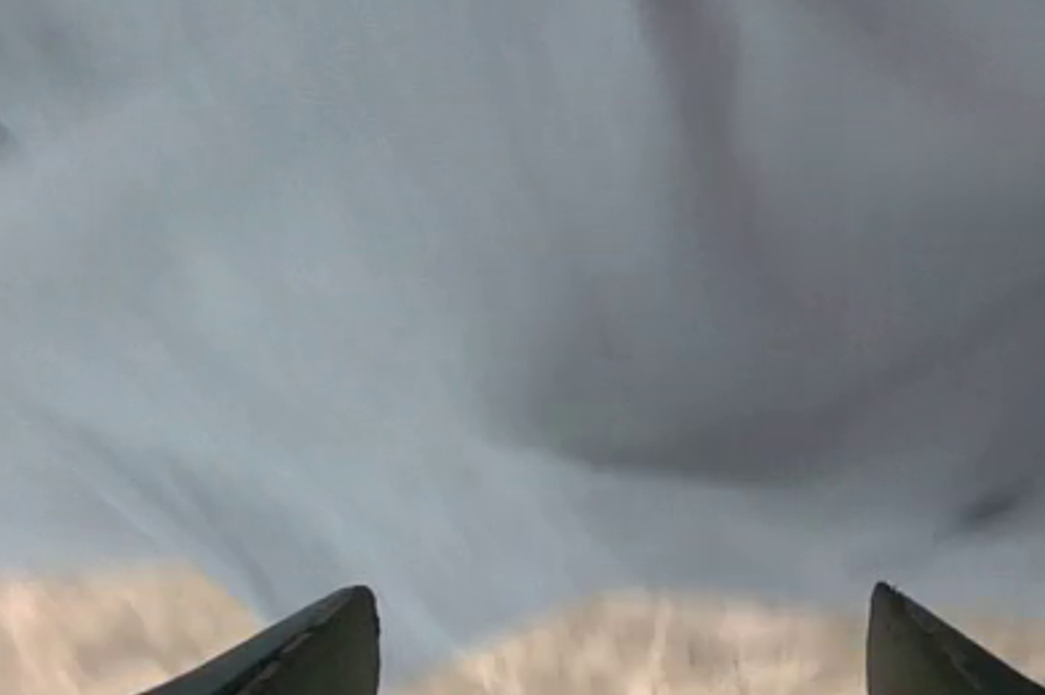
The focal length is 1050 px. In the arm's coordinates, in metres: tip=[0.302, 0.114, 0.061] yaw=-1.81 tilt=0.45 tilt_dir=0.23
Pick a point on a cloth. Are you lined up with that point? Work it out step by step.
Cloth: at (493, 236)
Where the gripper would land: (688, 460)
Gap right in the picture ~ -0.034 m
Gap up in the picture ~ 0.039 m
Picture right, in the arm's axes = (cos(yaw), sin(yaw)) = (cos(-1.81), sin(-1.81)) = (-0.237, -0.972)
Picture up, in the arm's axes = (-sin(yaw), cos(yaw)) = (0.972, -0.237)
Move = gap right * picture right + gap up * picture up = -0.034 * (-0.237, -0.972) + 0.039 * (0.972, -0.237) = (0.046, 0.024) m
New position = tip + move = (0.302, 0.114) + (0.046, 0.024) = (0.348, 0.138) m
Length of the move = sqrt(0.046**2 + 0.024**2) = 0.052 m
Lined up (within 0.02 m)? 0.052 >= 0.02, so no
